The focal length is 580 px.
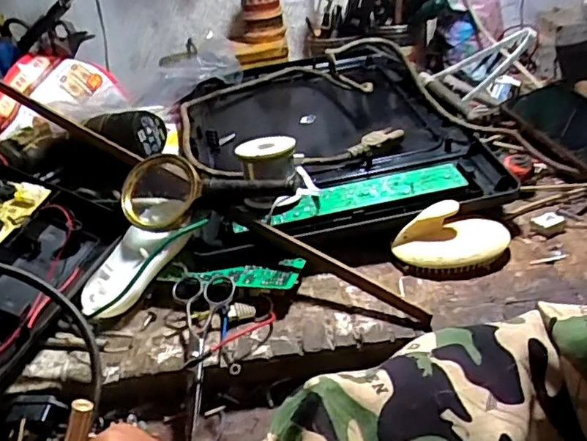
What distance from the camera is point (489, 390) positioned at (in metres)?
0.316

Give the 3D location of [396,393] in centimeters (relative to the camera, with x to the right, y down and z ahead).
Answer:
(5.4, 9.1, 30.4)

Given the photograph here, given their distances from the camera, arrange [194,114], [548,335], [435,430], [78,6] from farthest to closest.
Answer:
[78,6]
[194,114]
[548,335]
[435,430]

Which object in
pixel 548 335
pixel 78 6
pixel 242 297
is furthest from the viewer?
pixel 78 6

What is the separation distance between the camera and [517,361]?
12.62 inches

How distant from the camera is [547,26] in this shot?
0.721 meters

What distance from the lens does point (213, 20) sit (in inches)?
34.02

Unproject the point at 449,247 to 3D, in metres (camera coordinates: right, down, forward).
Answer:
(0.122, 0.021, 0.451)

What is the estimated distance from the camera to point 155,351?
408mm

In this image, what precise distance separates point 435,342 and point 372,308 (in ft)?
0.268

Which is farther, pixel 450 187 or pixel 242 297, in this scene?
pixel 450 187

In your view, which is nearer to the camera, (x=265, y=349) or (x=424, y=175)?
(x=265, y=349)

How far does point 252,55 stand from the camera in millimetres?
788

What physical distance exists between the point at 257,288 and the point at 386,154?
0.670 ft

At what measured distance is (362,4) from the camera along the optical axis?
754 mm

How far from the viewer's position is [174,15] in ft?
2.801

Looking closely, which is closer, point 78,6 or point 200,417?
point 200,417

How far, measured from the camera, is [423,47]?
802mm

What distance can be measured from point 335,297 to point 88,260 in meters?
0.208

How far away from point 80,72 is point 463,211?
0.512 m

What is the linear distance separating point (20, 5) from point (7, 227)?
530 millimetres

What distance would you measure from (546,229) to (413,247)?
4.57 inches

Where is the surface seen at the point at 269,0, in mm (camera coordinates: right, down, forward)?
(-33, -307, 804)
